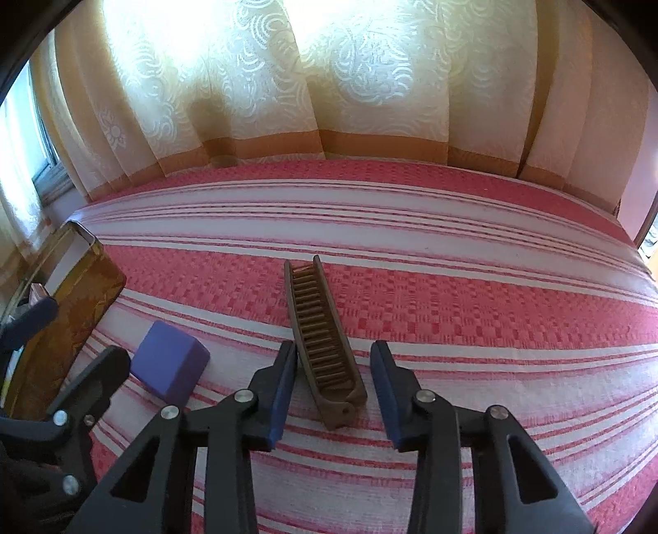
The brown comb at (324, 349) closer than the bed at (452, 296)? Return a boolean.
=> true
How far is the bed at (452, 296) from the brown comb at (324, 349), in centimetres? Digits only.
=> 8.9
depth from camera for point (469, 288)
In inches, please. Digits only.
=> 5.9
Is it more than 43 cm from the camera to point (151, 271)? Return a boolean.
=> false
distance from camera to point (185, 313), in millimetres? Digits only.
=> 152
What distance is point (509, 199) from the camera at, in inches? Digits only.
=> 8.5
